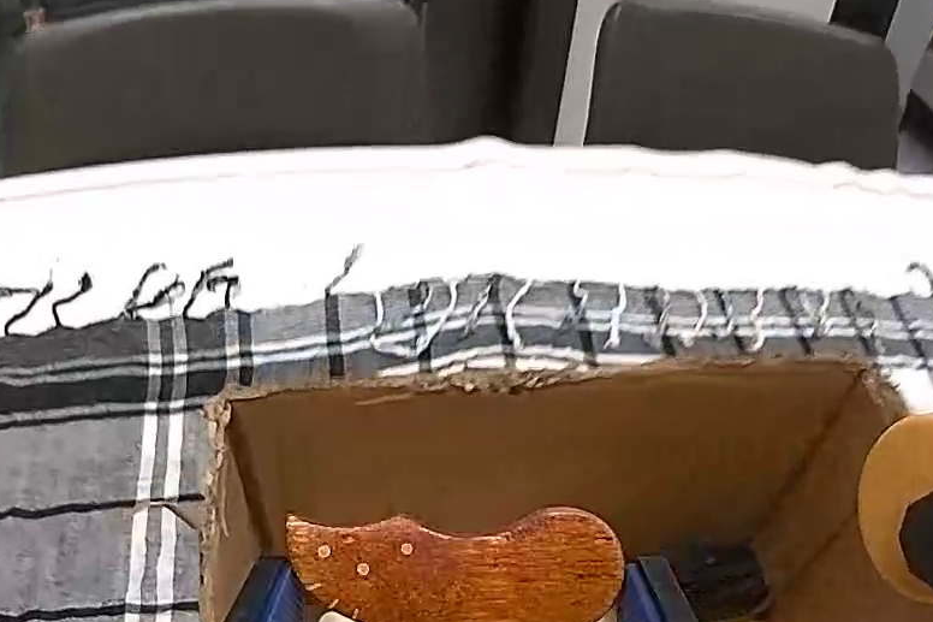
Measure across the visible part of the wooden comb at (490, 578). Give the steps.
Real size ≈ 5.1 cm
Edges: (305, 584), (623, 574)
Size in pixels = √((623 - 305)² + (584 - 574)²) = 318 px
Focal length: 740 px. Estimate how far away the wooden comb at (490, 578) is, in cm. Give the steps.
Distance = focal length × real size / size in pixels = 740 × 5.1 / 318 = 11.9 cm
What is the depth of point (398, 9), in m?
0.53
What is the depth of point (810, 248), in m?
0.54
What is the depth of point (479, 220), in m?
0.52
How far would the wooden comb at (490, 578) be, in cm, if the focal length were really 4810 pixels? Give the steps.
Distance = focal length × real size / size in pixels = 4810 × 5.1 / 318 = 77.1 cm
